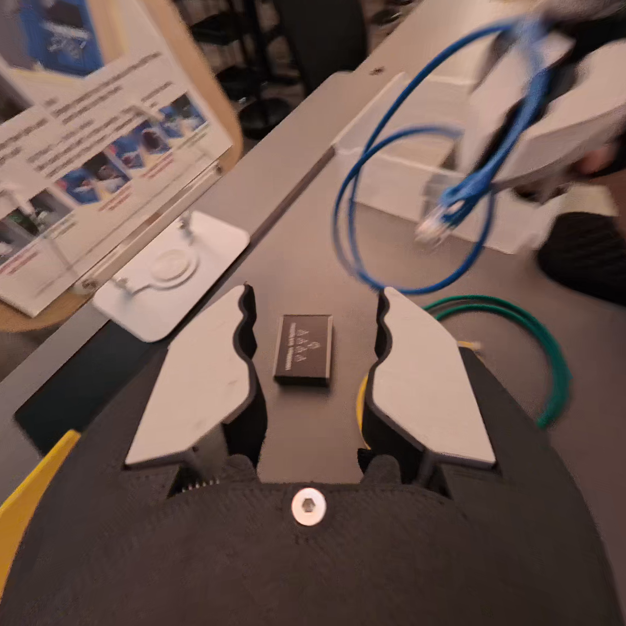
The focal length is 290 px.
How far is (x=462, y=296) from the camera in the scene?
357 millimetres

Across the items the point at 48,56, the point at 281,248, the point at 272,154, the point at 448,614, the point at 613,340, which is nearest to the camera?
the point at 448,614

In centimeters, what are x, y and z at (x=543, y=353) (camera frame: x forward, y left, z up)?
(31.8, -26.2, -4.6)

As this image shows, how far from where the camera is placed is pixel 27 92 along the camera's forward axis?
0.760 feet

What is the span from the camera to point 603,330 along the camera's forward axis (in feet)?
1.050

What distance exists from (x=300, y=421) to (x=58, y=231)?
11.72 inches

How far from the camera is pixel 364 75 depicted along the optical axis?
692 mm

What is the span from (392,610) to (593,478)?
34.8 centimetres

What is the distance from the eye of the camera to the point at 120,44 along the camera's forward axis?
0.265 m

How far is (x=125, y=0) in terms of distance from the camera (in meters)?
0.262

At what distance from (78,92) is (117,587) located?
14.21 inches

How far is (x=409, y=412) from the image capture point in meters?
0.070

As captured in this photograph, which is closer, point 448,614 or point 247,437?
point 448,614

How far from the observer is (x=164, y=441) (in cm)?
6.5

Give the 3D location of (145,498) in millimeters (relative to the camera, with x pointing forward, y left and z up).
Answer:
(56, 32, -35)

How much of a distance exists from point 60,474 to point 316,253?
401 mm

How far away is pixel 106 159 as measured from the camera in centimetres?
27.6

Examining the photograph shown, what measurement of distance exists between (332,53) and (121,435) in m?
1.152

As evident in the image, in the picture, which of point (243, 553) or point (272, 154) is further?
point (272, 154)

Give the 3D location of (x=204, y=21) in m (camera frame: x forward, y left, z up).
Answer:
(1.923, 0.735, 1.982)

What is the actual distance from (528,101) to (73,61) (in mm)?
347

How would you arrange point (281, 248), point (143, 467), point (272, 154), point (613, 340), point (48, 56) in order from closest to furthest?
1. point (143, 467)
2. point (48, 56)
3. point (613, 340)
4. point (281, 248)
5. point (272, 154)

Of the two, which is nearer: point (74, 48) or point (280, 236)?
point (74, 48)
